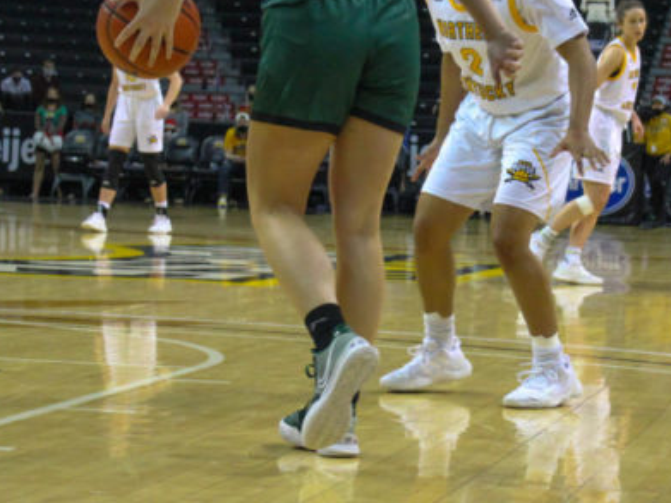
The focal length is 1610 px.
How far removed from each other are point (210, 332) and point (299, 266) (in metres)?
2.92

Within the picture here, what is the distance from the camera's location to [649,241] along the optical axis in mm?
16403

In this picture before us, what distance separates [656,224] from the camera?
66.2 feet

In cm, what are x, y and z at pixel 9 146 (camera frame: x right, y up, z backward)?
(-443, 143, -2230)

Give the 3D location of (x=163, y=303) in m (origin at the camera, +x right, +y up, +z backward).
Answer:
(-0.85, -0.26, -8.17)

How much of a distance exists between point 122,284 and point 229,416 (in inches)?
175

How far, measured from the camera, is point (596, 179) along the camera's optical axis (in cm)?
1006

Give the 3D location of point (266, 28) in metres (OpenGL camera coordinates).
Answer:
(-0.17, 0.56, -4.09)

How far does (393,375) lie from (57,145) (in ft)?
53.6

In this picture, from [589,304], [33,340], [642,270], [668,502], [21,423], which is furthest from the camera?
[642,270]

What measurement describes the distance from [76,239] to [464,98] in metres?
7.65

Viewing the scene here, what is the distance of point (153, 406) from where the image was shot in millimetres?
4947

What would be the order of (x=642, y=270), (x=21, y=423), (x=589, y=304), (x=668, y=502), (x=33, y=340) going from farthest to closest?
(x=642, y=270) > (x=589, y=304) > (x=33, y=340) > (x=21, y=423) > (x=668, y=502)

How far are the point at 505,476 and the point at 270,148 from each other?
1.01 metres

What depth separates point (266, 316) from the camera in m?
7.63

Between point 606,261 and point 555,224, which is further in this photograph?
point 606,261

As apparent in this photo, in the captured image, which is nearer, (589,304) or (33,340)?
(33,340)

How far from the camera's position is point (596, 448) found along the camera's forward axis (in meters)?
4.40

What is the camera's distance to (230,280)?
378 inches

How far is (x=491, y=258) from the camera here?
12437mm

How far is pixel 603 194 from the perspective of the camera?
10281 mm

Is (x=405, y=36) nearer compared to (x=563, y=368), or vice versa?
(x=405, y=36)

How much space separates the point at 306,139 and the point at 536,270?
1369 mm
